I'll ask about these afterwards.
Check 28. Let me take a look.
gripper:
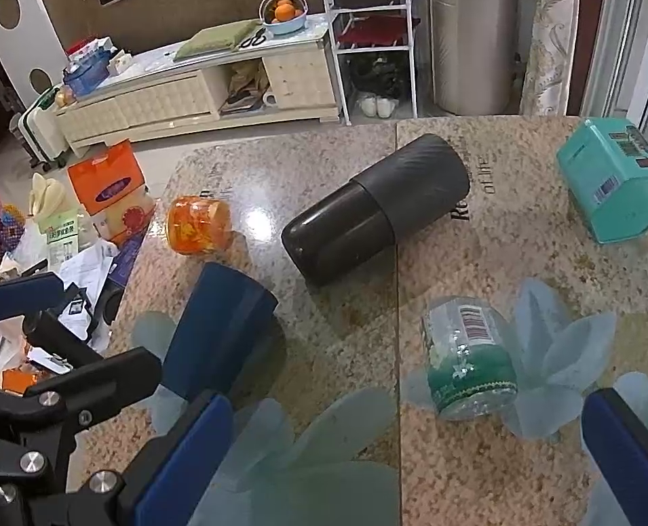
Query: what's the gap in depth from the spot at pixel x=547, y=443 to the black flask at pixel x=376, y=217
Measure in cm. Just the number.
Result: 9.2
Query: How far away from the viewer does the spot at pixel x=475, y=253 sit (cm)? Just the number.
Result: 38.6
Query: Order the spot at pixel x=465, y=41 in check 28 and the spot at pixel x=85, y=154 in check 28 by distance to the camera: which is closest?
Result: spot at pixel x=465, y=41 in check 28
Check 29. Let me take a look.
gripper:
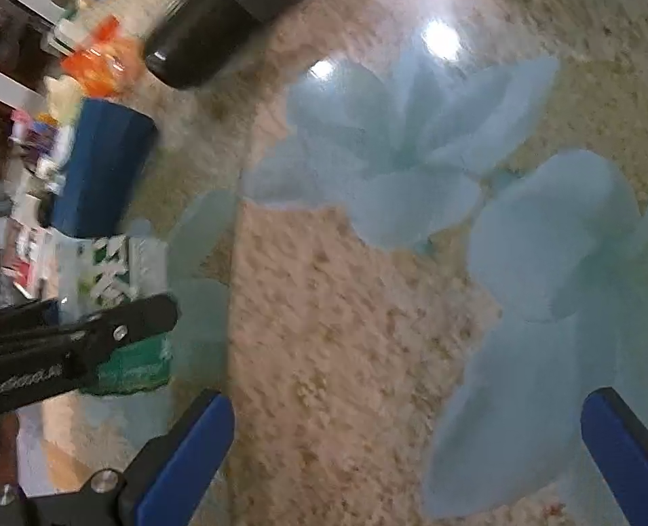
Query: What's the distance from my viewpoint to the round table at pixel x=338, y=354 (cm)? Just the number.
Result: 21.6
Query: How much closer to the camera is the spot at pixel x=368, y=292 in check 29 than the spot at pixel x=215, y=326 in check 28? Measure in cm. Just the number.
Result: 12.1
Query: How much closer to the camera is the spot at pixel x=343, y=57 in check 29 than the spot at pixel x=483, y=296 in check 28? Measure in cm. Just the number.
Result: 9.9
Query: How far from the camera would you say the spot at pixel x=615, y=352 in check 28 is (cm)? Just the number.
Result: 29.1
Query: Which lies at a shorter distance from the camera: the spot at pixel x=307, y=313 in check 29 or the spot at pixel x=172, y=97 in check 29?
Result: spot at pixel x=307, y=313 in check 29
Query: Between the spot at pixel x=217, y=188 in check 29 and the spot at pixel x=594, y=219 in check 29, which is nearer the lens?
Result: spot at pixel x=594, y=219 in check 29
